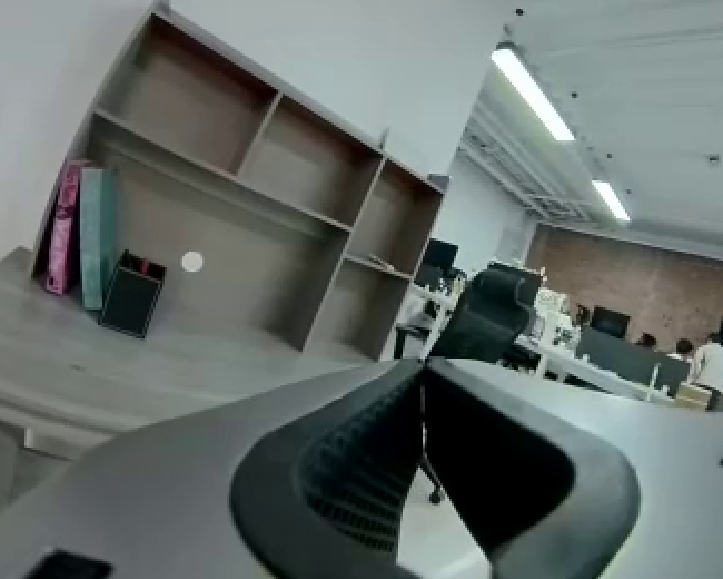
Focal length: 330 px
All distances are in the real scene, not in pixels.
**Question:** Report the point-to-point distance between pixel x=481, y=234 and pixel x=655, y=243.
**Answer:** approximately 2.70 meters

**Question:** Measured from the camera, is pixel x=601, y=185 farther than pixel x=514, y=190?
**Answer:** nope

**Question:** What is the distance between the camera and pixel x=655, y=243?
**Answer:** approximately 3.81 meters

**Question:** Between pixel x=481, y=234 and pixel x=192, y=41, which is further from where the shot was taken?
**Answer:** pixel x=481, y=234

